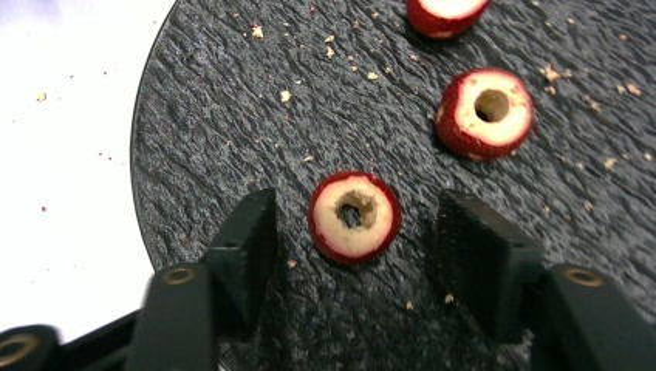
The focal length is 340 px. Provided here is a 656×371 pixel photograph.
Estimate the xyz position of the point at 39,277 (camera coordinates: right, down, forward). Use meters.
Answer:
(-0.124, 0.040, 0.144)

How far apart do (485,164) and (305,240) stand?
2.80 inches

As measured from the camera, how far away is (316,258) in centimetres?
12.2

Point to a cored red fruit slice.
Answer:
(355, 215)

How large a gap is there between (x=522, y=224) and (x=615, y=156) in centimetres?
3.9

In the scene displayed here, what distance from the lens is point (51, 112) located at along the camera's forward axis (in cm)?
15.6

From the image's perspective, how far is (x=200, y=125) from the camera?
0.130m

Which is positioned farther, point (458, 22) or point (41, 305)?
point (41, 305)

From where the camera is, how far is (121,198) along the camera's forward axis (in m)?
0.146

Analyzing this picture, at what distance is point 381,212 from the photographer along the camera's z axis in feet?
0.346

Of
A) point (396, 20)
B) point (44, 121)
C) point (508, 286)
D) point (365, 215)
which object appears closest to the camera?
point (508, 286)

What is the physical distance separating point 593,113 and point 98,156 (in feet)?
0.656

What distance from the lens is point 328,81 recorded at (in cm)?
13.4

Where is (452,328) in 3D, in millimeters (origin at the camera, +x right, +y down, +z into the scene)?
(42, 48, 112)

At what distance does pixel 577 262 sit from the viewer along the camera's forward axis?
0.361ft

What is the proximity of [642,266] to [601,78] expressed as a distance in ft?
0.214

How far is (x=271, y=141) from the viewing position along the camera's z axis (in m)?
0.132

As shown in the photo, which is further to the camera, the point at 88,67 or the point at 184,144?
the point at 88,67
